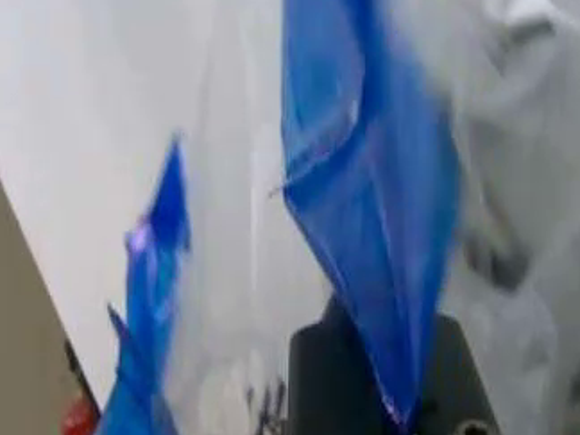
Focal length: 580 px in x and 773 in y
depth to the surface at (546, 158)	29.6 centimeters.
the surface at (550, 4) / the surface at (546, 158) distance	5.6 centimeters.
the surface at (67, 172) camera distance	78.2 centimeters.
the surface at (181, 34) depth estimate	52.9 centimeters.
real distance the surface at (34, 51) to the surface at (67, 172)	12.1 centimeters.
the surface at (18, 104) distance to camera	82.0 centimeters.
the surface at (34, 51) depth estimate	73.4 centimeters.
